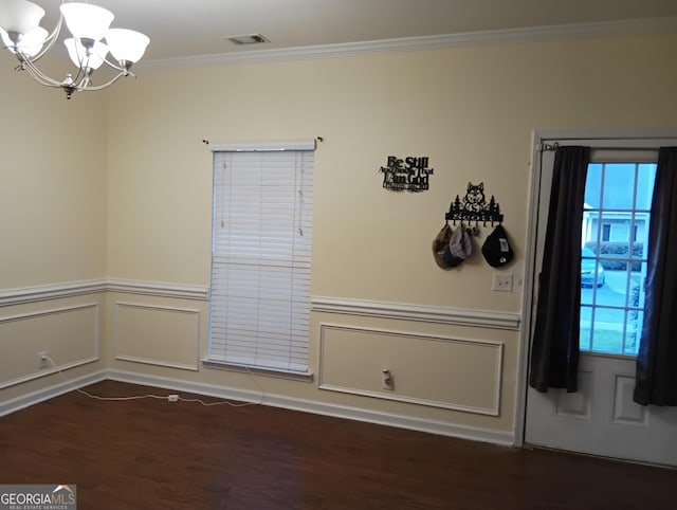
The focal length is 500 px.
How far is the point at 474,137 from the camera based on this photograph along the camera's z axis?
10.8ft

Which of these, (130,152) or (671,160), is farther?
(130,152)

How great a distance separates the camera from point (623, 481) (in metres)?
2.88

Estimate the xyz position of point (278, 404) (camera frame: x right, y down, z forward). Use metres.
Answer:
(-0.46, 1.15, 3.82)

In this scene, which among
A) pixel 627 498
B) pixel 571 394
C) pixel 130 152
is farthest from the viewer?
pixel 130 152

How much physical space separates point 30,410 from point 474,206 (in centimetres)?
348

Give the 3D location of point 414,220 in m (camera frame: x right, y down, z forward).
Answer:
(0.52, -0.24, 3.44)

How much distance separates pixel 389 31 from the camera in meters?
3.21

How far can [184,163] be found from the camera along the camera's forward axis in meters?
3.98

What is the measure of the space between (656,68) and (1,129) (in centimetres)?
421

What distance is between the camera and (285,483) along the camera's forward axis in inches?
108

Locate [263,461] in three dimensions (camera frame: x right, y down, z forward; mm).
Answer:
(-448, 1244, 2980)

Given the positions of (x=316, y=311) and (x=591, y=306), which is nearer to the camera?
(x=591, y=306)

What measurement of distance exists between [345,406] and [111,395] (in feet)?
6.18

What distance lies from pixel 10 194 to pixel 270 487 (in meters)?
2.68

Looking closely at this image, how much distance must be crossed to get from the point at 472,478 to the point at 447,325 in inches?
38.3

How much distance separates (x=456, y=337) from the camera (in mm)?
3389

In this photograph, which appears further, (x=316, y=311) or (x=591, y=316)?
(x=316, y=311)

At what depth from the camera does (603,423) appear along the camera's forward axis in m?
3.15

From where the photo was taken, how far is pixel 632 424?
10.2 ft

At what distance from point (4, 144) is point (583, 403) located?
423 centimetres

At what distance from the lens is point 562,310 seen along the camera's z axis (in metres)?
3.12

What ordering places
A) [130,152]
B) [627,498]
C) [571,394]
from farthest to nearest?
[130,152]
[571,394]
[627,498]
